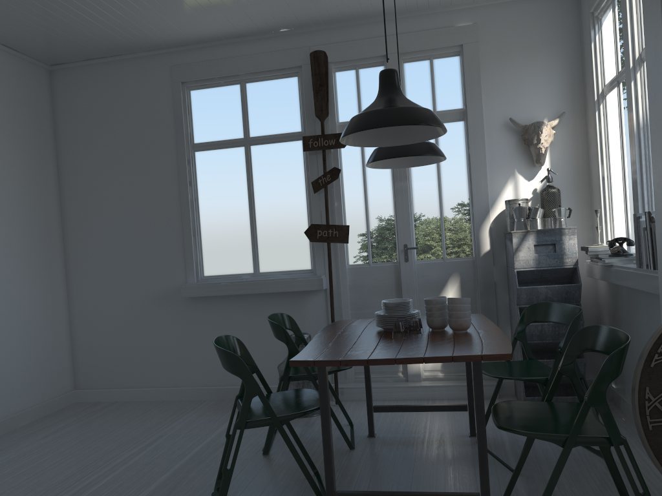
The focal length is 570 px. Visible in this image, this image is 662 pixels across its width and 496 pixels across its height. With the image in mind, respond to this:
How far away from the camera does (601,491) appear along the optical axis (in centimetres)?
325

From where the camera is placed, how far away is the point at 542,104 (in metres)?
5.26

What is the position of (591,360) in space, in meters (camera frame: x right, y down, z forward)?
(2.38, 0.94, 5.25)

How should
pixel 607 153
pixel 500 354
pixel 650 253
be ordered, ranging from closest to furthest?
pixel 500 354, pixel 650 253, pixel 607 153

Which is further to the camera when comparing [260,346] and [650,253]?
[260,346]

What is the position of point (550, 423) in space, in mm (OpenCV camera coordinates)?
(1059, 796, 2765)

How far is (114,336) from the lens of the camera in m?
6.18

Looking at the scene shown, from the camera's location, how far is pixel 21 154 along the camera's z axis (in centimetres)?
573

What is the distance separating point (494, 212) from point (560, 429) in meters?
3.00

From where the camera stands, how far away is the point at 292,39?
5.70 meters

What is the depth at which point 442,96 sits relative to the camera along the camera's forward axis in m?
5.49

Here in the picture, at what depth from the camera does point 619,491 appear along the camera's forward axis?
10.0 ft

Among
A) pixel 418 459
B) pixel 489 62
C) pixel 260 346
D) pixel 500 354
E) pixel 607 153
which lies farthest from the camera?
pixel 260 346

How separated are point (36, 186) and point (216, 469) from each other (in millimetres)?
3682

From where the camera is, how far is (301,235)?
5804 mm

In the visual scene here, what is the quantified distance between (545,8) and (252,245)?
141 inches

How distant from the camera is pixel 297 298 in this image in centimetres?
577

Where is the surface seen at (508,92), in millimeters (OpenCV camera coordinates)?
(1645, -1544, 5314)

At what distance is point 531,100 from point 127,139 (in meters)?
4.09

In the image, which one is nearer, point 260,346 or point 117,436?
point 117,436

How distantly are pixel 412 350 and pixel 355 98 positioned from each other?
11.0ft

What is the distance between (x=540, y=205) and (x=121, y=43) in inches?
172

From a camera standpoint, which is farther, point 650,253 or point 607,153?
point 607,153
